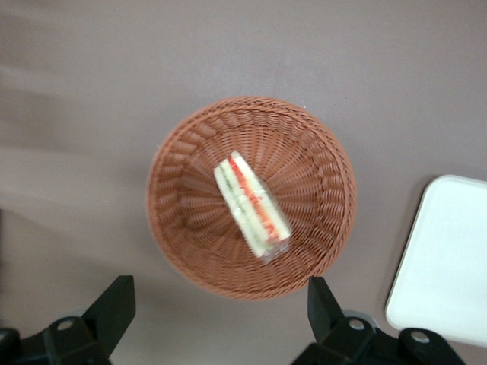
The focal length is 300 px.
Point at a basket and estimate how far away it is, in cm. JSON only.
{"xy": [291, 151], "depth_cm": 43.7}
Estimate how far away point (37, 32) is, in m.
0.426
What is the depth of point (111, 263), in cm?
49.4
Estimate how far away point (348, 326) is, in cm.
10.3
